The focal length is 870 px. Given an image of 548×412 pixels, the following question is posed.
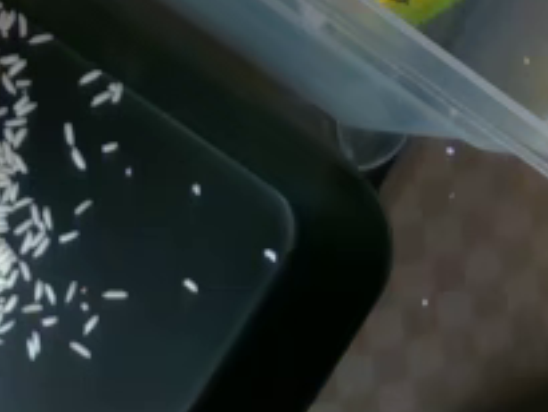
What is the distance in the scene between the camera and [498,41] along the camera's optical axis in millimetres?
278

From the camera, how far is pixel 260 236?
27.1cm

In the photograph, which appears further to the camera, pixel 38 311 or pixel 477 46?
pixel 477 46

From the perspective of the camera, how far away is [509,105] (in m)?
0.178

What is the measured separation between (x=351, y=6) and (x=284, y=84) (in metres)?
0.091

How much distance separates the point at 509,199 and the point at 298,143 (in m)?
0.086

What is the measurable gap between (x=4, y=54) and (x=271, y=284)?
4.19 inches

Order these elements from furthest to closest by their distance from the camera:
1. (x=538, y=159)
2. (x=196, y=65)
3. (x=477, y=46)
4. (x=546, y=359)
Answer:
(x=546, y=359), (x=477, y=46), (x=196, y=65), (x=538, y=159)

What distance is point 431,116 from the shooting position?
7.80 inches

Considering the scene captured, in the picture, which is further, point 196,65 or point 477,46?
point 477,46

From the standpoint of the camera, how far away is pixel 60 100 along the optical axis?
0.796 ft

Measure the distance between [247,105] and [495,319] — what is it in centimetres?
11.7

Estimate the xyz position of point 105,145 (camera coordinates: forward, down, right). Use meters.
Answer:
(0.249, -0.018, -0.049)

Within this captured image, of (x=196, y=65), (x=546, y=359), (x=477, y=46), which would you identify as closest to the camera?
(x=196, y=65)

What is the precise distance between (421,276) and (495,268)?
27mm

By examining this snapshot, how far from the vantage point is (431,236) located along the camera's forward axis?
0.293 meters

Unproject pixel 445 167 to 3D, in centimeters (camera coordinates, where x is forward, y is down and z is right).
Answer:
(29.3, -1.2, 5.2)

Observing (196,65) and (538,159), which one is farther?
(196,65)

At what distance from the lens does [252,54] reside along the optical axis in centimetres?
23.8

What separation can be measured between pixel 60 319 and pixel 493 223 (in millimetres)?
144

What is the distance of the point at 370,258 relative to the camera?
25.3 centimetres

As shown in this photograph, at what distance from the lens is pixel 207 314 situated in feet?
0.873

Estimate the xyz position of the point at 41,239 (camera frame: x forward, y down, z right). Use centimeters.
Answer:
(24.4, 1.0, -6.7)
